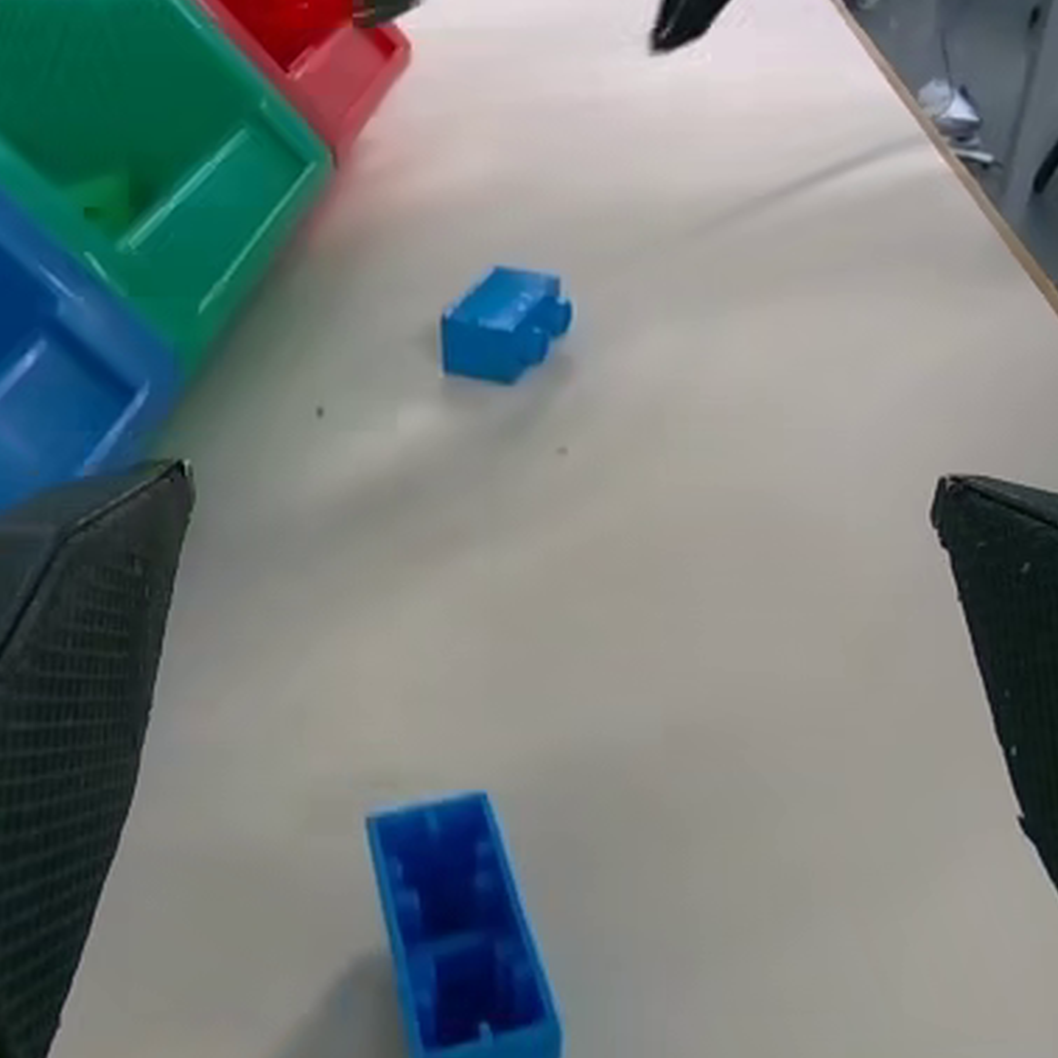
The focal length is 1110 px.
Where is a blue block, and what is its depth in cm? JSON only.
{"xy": [477, 1006], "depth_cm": 12.9}
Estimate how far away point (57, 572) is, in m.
0.072
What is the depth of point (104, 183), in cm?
30.0
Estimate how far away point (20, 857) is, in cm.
6.4
